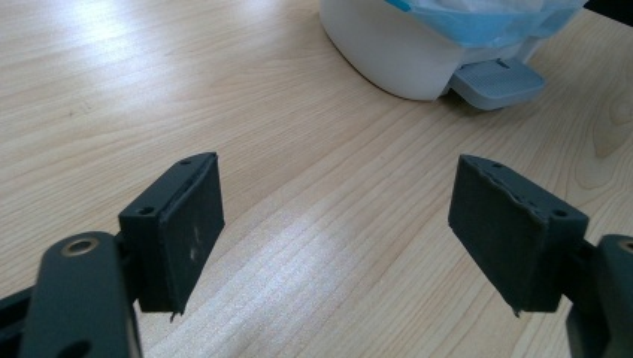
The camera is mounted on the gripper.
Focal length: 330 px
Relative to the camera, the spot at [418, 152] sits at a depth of 224 mm.
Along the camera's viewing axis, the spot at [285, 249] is 170 mm out.
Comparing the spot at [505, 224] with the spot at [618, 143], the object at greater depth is the spot at [618, 143].
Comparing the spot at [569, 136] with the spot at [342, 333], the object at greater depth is the spot at [569, 136].
